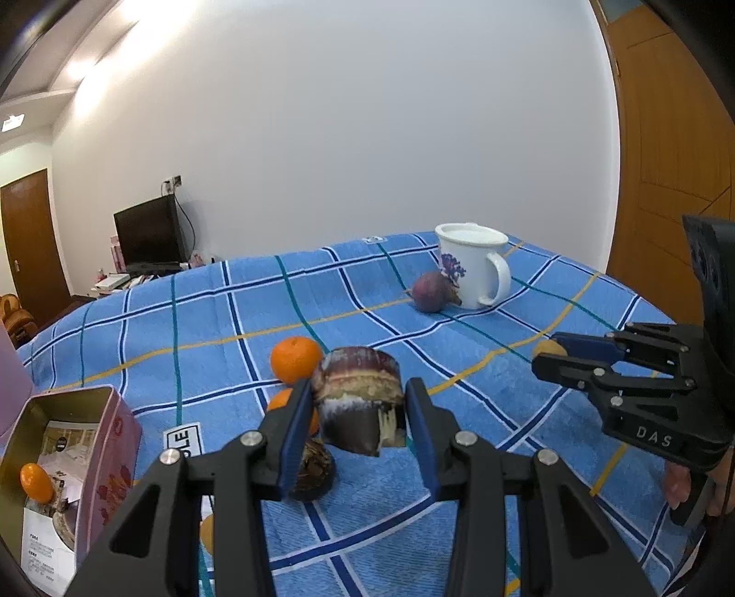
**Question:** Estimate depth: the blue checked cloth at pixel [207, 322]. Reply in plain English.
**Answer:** 29.8 cm, roughly.

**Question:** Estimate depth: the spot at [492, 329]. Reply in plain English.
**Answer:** 29.3 cm, roughly.

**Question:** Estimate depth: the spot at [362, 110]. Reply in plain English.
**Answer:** 100.5 cm, roughly.

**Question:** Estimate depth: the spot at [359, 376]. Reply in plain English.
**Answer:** 10.8 cm, roughly.

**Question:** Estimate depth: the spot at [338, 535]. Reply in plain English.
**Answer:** 11.9 cm, roughly.

